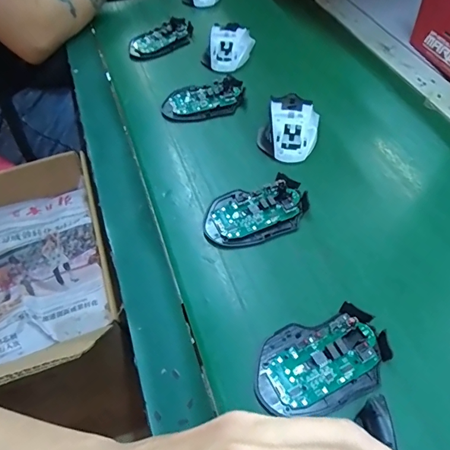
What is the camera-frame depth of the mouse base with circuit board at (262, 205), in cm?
42.9
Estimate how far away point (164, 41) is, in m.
0.637
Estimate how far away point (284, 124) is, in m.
0.476
